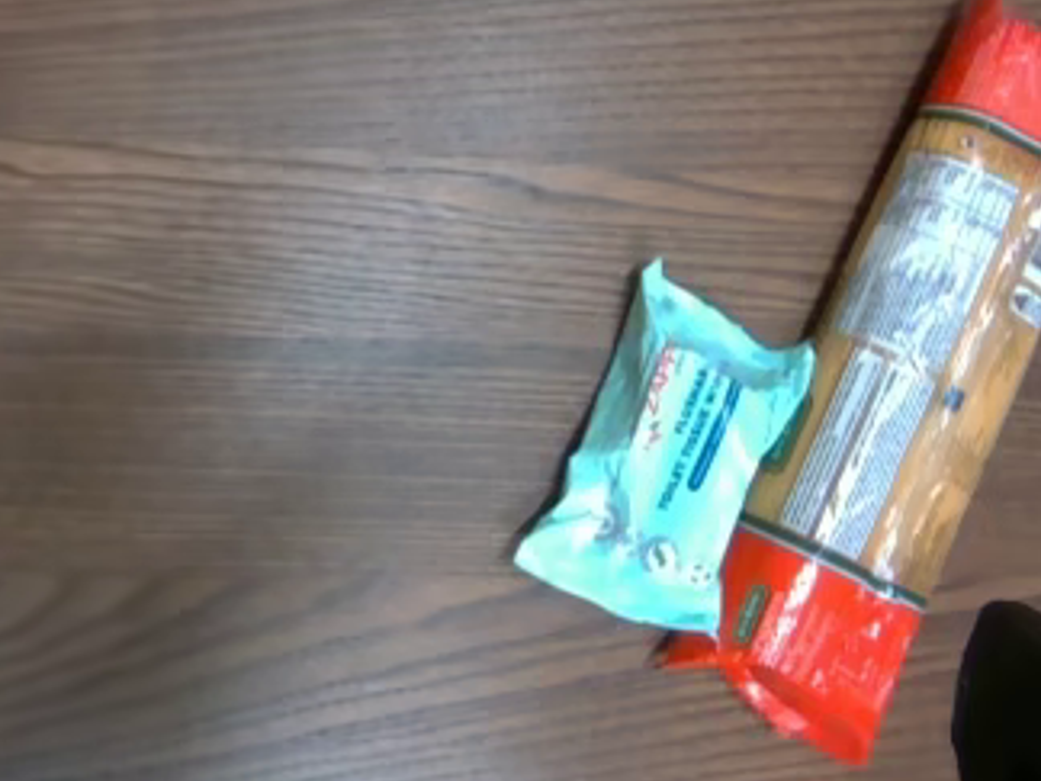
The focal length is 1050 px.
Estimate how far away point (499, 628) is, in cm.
40.7
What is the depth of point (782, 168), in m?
0.432
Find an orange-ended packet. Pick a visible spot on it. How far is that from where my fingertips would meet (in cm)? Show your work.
Where the fingertips would meet: at (378, 661), depth: about 9.5 cm
Orange-ended packet: at (1023, 123), depth: about 40.6 cm
Forward = object depth - fingertip depth = 40.6 - 9.5 = 31.1 cm
Right of the fingertips: about 25.0 cm
Down from the fingertips: about -10.0 cm
Straight-line distance = sqrt(forward^2 + right^2 + down^2) = sqrt(31.1^2 + 25.0^2 + (-10.0)^2) = 41.1 cm
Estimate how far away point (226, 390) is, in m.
0.398
